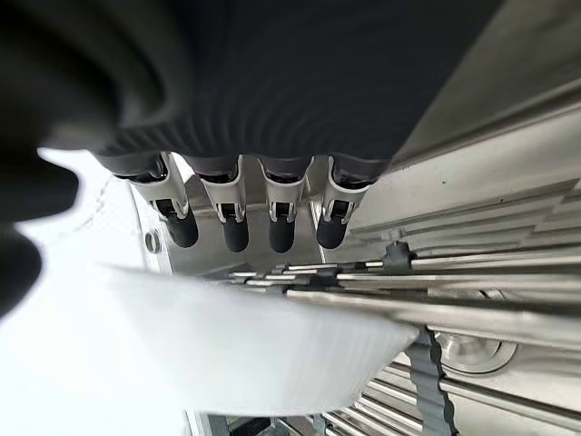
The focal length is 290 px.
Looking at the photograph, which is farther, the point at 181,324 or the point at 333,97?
the point at 181,324

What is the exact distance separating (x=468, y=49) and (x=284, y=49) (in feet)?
0.117

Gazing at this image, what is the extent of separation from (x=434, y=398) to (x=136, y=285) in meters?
0.124

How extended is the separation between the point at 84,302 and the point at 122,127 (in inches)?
3.15

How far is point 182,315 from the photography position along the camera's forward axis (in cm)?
10.1

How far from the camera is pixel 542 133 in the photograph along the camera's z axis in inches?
5.60

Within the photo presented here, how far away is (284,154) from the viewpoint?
76 mm

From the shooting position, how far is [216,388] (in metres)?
0.115

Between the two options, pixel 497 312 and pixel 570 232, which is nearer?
pixel 497 312

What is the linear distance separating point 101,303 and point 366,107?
0.360 feet

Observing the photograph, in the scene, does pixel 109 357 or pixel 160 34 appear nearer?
pixel 160 34

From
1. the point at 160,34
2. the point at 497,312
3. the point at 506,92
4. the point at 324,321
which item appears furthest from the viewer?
the point at 506,92

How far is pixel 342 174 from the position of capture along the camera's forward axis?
0.100 meters

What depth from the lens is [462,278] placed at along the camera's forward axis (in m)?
0.079

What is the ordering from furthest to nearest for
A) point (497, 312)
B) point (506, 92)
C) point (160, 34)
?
point (506, 92) > point (497, 312) > point (160, 34)

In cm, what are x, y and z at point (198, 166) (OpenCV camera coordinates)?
(-2.6, -2.2, 9.8)

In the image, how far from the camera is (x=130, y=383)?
12.1cm

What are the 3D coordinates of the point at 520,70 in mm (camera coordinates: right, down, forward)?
(109, -73, 127)

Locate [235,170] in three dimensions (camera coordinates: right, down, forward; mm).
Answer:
(-16, -25, 115)

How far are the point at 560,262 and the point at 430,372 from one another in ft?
0.218

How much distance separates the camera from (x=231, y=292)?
0.096 meters

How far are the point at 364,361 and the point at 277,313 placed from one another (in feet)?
0.118

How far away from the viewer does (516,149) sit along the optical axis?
157mm
